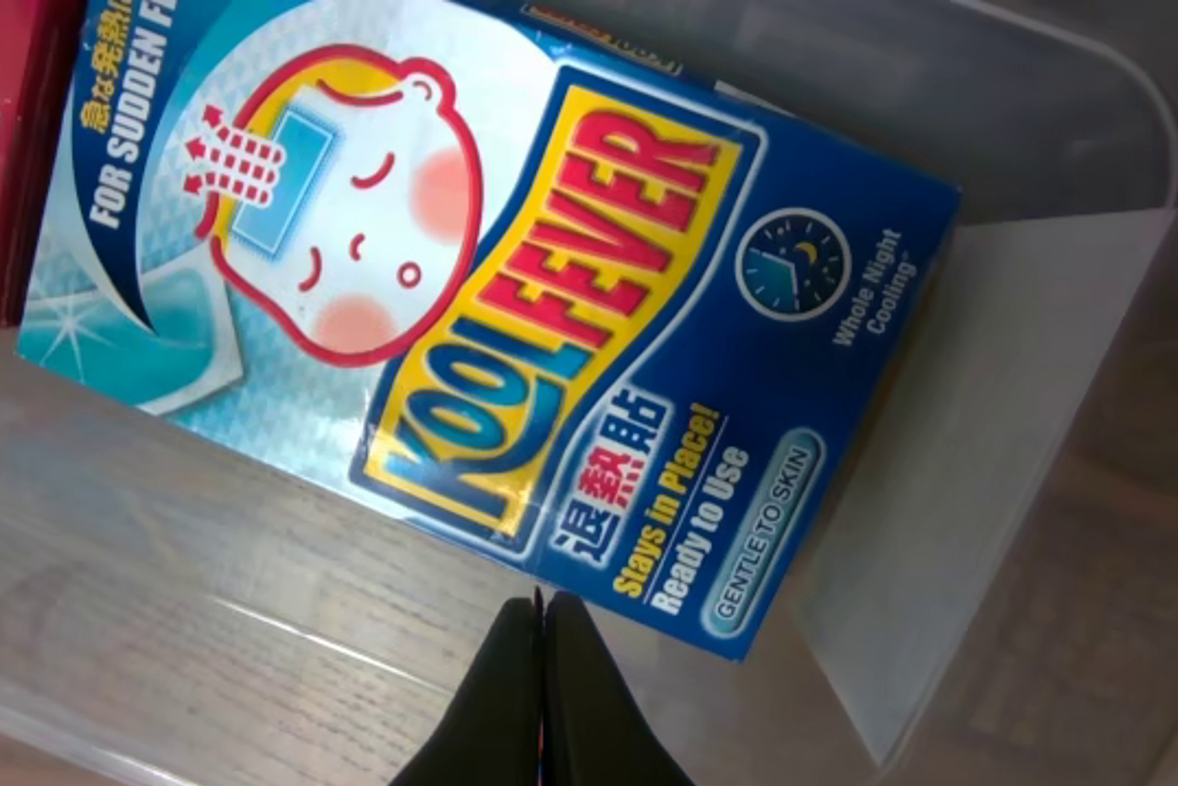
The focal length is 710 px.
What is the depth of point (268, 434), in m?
0.15
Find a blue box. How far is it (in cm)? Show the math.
Position in the image: (487, 272)
Edges: (71, 94), (855, 426)
Apparent size = √((855 − 71)² + (426 − 94)²) = 851 px
Actual size ≈ 17.0 cm
Depth = focal length × actual size / apparent size = 710 × 17.0 / 851 = 14.2 cm
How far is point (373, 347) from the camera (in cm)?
14.5
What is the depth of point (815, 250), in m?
0.13
